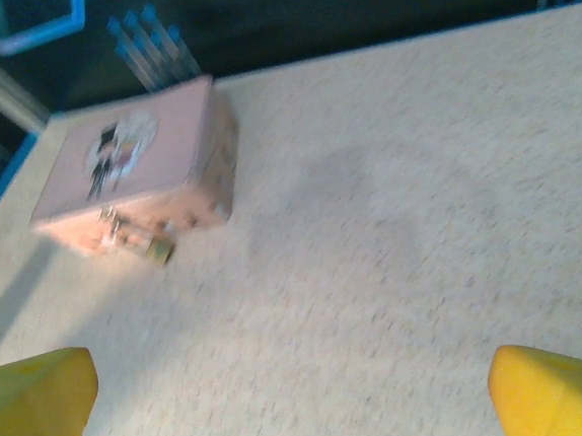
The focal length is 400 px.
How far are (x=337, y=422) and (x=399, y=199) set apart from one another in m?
0.219

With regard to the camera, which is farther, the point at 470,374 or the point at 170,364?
the point at 170,364

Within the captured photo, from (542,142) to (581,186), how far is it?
0.058 m

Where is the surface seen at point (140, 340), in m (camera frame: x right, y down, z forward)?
(-0.168, 0.136, 0.438)

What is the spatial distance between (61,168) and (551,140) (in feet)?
1.894

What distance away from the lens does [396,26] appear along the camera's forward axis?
1.814 ft

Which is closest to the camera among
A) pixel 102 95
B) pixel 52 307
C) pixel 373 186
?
pixel 373 186

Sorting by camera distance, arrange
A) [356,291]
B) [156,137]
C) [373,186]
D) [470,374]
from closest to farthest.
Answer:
[470,374], [356,291], [373,186], [156,137]

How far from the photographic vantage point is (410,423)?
0.302 m

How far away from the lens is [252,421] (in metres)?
0.346

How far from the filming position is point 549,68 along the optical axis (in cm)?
42.6

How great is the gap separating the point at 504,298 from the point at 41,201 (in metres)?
0.537

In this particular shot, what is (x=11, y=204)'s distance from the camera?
2.313 ft

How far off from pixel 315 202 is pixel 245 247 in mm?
95

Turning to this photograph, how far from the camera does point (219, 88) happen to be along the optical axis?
2.112 ft

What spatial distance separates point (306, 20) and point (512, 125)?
0.322m

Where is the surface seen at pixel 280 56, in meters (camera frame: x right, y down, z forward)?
(-0.017, -0.257, 0.630)

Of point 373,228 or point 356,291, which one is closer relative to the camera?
point 356,291

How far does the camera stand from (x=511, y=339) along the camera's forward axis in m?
0.307

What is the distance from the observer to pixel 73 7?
0.621 meters

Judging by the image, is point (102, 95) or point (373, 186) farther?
point (102, 95)

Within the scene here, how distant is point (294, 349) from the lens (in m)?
0.367

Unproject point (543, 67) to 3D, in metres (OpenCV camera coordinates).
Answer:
(0.273, -0.163, 0.429)
